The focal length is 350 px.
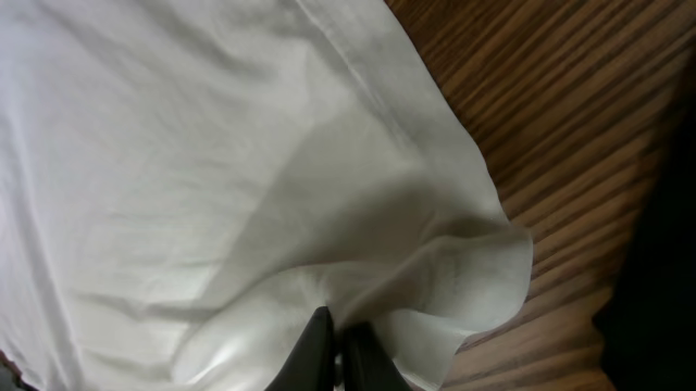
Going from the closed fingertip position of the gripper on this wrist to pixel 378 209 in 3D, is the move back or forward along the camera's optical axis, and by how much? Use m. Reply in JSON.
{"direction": "forward", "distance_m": 0.075}

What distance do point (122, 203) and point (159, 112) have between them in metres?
0.089

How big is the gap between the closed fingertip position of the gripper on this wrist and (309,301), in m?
0.116

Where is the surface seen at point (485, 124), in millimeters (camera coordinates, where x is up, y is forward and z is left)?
(27, 136, -54)

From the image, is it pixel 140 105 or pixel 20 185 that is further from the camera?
pixel 20 185

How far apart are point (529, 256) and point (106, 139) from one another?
25.0 cm

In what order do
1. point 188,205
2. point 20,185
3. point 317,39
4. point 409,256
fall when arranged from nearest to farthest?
point 317,39
point 409,256
point 188,205
point 20,185

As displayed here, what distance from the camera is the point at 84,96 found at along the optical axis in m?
0.216

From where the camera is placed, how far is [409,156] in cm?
15.3

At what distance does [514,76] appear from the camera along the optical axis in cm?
12.6

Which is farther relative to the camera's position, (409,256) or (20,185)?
(20,185)

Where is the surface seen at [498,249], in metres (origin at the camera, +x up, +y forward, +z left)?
(-0.023, 0.146, -0.064)

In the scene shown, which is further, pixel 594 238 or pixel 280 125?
pixel 280 125

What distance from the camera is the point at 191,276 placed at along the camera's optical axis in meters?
0.251

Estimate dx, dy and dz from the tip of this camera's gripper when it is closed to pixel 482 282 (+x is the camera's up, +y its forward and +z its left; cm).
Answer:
(-0.3, 5.6, -5.9)

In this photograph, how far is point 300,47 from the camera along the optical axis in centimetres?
14.9

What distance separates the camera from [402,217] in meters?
0.166

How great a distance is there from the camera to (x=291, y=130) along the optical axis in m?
0.169

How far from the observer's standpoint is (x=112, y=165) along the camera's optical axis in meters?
0.232

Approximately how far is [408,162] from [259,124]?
7.6cm

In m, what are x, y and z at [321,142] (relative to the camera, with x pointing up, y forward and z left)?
(0.024, 0.167, 0.011)

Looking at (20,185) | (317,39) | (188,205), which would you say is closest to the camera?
(317,39)

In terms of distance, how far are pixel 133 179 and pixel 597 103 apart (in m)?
0.251

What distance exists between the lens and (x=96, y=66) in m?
0.201

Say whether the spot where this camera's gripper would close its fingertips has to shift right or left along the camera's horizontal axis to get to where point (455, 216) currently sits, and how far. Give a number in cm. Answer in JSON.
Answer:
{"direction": "right", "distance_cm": 4.8}

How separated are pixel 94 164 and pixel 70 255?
0.120 meters

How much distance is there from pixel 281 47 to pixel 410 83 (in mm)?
58
